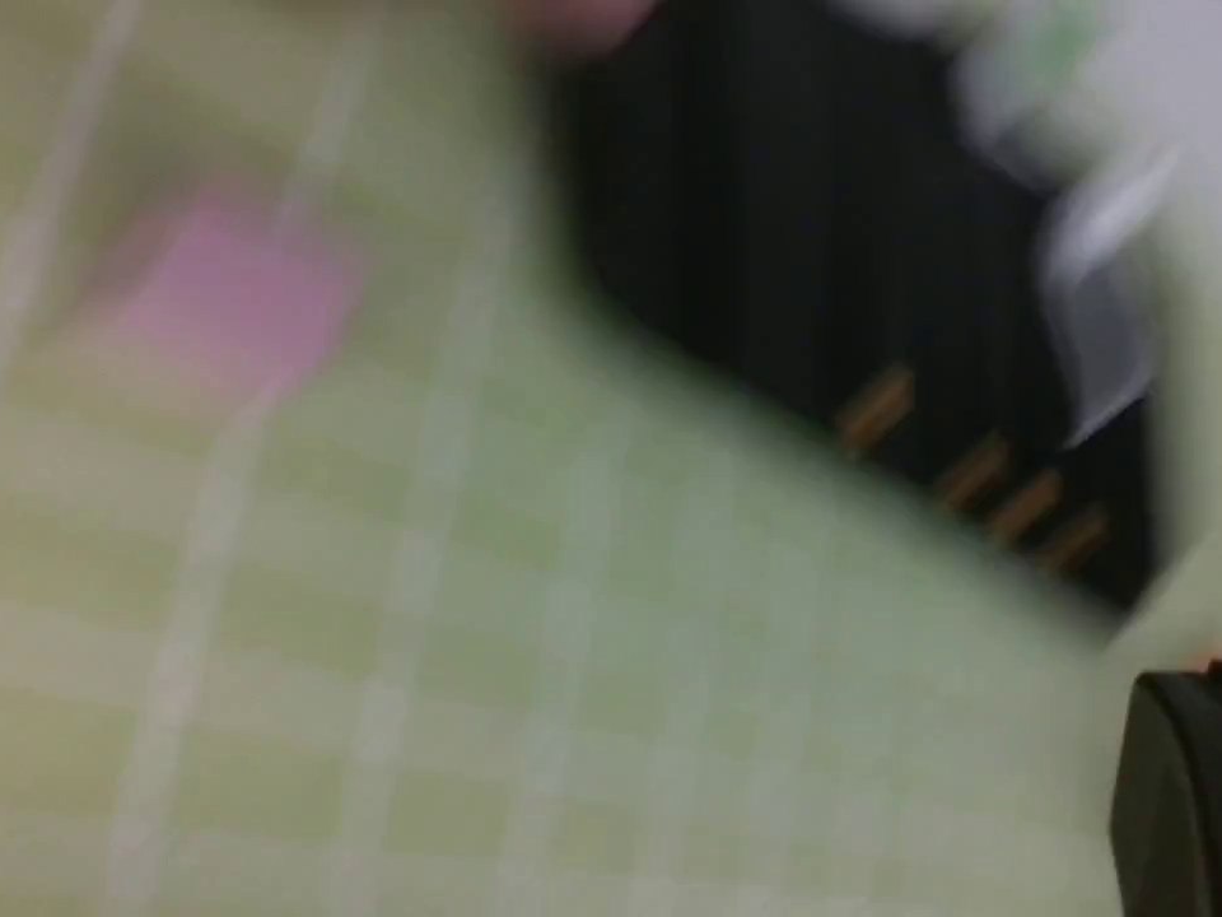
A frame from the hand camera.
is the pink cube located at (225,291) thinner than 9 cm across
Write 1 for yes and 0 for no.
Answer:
1
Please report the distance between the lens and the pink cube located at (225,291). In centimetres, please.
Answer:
22.0
